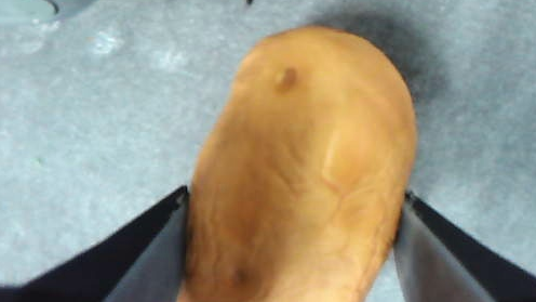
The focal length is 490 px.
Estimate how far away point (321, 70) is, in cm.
10.8
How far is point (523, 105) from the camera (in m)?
0.15
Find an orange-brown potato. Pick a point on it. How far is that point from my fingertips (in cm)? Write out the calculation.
Where the fingertips would meet: pixel (302, 221), depth ≈ 12.3 cm
Orange-brown potato: pixel (300, 193), depth ≈ 10.1 cm
Forward = object depth − fingertip depth = 10.1 − 12.3 = -2.2 cm
Right of the fingertips ≈ 0.0 cm
Down from the fingertips ≈ -1.1 cm
Straight-line distance = √(forward² + right² + down²) = √((-2.2)² + 0.0² + (-1.1)²) = 2.5 cm
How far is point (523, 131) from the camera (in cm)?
15.0
